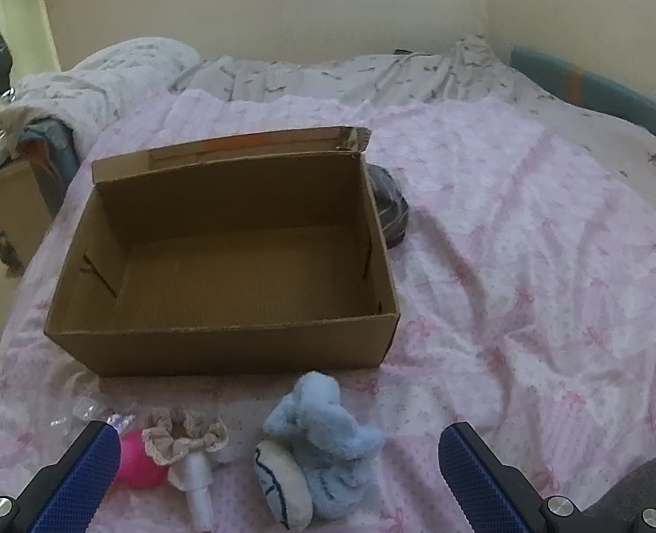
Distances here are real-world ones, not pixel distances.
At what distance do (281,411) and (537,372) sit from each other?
0.731 ft

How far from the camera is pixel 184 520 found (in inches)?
8.39

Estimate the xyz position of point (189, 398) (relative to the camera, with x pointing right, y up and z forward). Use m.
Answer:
(-0.117, -0.111, 0.297)

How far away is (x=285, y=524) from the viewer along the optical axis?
197 mm

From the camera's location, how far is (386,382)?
0.32 m

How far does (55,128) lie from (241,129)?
1.457 feet

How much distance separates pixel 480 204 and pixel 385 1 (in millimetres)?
1494

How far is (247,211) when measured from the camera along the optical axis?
0.42m

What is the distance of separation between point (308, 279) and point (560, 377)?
0.895 ft

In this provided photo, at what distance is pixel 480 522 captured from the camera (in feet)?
0.24

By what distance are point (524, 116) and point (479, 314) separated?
85.9 cm

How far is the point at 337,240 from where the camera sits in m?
0.43

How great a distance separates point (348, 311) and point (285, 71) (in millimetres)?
1092

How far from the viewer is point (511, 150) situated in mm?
706

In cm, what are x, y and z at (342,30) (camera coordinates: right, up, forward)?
(10.1, 110.4, 154.1)

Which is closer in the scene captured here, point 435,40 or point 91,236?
point 91,236

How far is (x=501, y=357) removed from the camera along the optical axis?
32.0 cm

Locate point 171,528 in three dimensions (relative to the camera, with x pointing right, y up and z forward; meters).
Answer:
(-0.106, -0.181, 0.205)

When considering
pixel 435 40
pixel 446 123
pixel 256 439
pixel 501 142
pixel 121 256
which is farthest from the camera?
pixel 435 40

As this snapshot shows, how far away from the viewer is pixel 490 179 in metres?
0.59

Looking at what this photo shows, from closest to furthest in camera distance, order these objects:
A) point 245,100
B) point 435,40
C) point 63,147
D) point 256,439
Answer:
point 256,439, point 63,147, point 245,100, point 435,40

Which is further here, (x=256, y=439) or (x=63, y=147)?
(x=63, y=147)

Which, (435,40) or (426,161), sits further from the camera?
(435,40)
